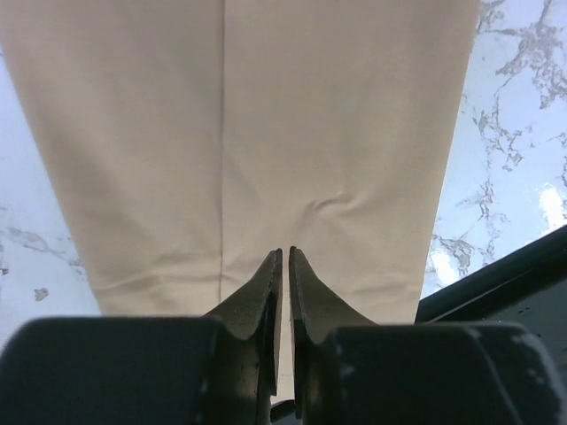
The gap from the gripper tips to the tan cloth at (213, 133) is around 8 centimeters.
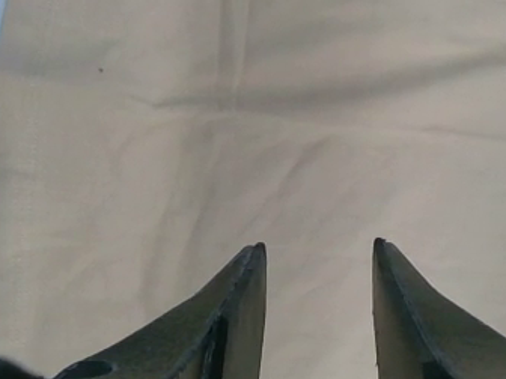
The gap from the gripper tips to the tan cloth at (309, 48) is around 20 centimeters.
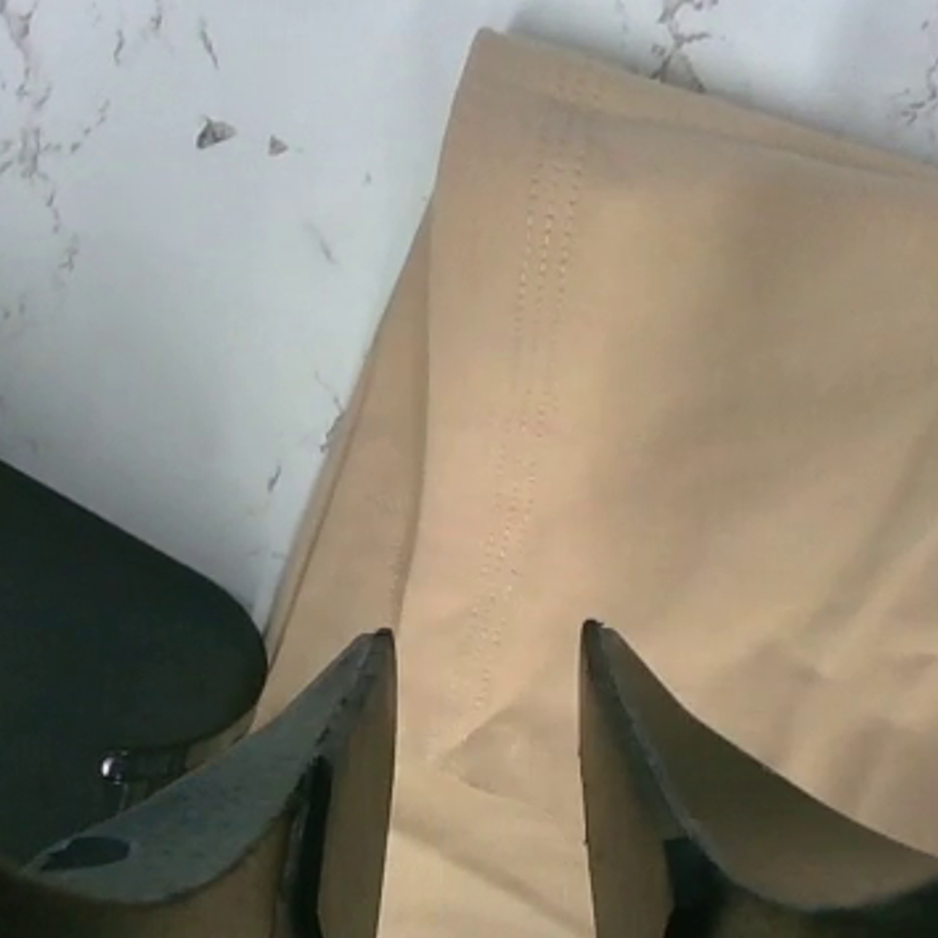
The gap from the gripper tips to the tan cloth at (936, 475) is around 10 centimeters.
